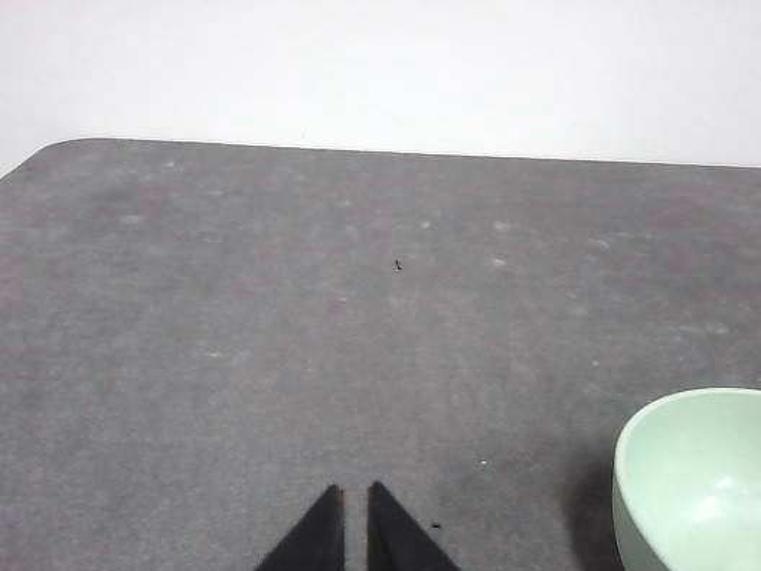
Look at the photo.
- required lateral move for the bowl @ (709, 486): right
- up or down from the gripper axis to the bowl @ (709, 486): down
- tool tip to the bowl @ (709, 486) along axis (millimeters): 133
